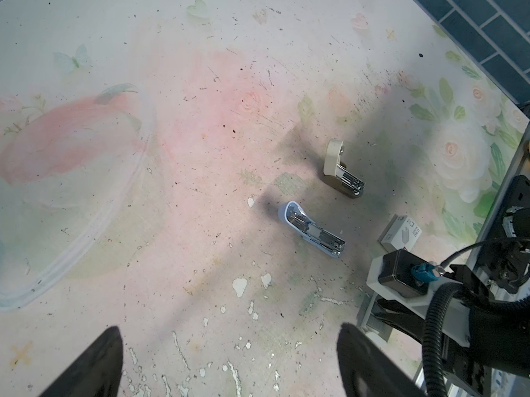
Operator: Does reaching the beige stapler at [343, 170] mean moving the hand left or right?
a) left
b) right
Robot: b)
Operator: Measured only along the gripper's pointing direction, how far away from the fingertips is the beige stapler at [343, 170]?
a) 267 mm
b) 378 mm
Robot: a)
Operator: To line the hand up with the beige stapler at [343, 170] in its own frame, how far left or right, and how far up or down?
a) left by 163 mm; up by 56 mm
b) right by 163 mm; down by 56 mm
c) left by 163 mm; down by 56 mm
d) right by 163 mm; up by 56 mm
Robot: b)
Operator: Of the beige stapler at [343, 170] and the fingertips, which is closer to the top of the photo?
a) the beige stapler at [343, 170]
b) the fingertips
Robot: a)
